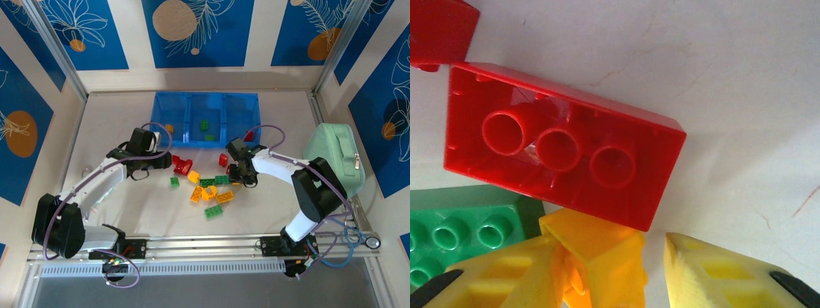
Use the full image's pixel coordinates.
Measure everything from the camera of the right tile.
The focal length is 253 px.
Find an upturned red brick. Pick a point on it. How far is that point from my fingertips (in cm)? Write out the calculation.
Where the fingertips would meet: at (617, 243), depth ~ 9.4 cm
Upturned red brick: at (563, 144), depth ~ 7.5 cm
Forward = object depth - fingertip depth = 7.5 - 9.4 = -1.9 cm
Right of the fingertips ~ -1.6 cm
Down from the fingertips ~ -3.6 cm
Total distance = sqrt(forward**2 + right**2 + down**2) = sqrt((-1.9)**2 + (-1.6)**2 + (-3.6)**2) = 4.4 cm
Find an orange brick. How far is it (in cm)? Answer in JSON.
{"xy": [602, 263], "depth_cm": 7.5}
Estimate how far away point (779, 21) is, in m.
0.074
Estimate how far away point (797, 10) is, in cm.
7.2
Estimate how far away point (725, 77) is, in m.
0.080
